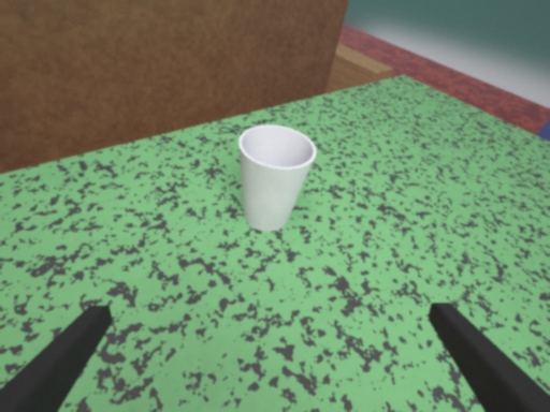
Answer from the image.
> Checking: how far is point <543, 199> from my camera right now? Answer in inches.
Point <543, 199> sits about 20.9 in away.
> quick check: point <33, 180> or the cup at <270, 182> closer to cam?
It looks like the cup at <270, 182> is nearer.
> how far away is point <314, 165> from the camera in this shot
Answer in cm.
It's about 50.7 cm away.
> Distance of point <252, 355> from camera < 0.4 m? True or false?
True
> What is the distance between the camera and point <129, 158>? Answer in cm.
It's 45.4 cm away.
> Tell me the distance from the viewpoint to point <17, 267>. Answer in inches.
Roughly 12.1 in.
